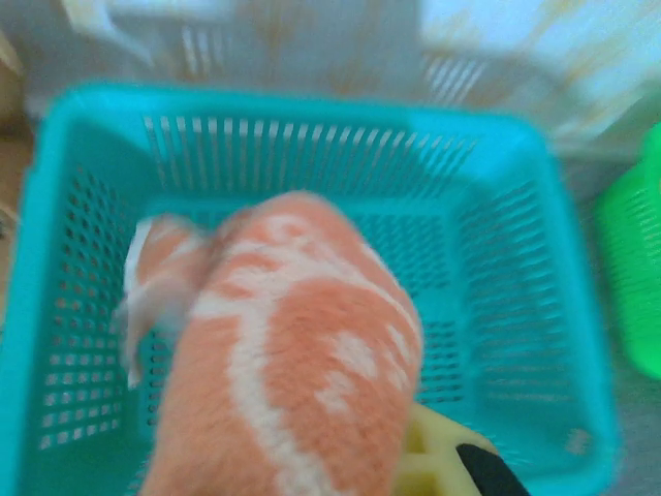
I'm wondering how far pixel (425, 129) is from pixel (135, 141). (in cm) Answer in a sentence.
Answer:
The Euclidean distance from pixel (135, 141) to pixel (425, 129) measures 20.8cm.
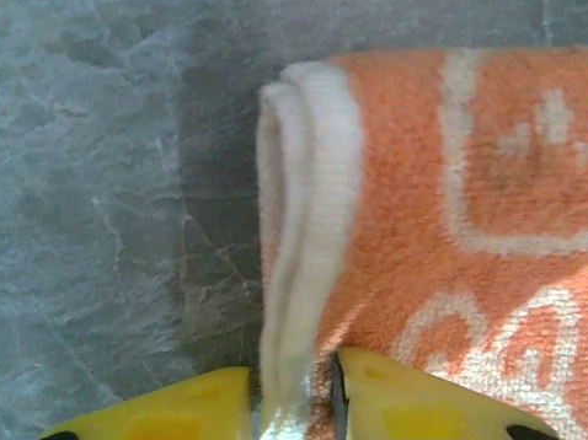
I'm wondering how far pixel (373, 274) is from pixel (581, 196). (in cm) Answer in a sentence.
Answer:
The Euclidean distance from pixel (581, 196) to pixel (373, 274) measures 3.8cm.
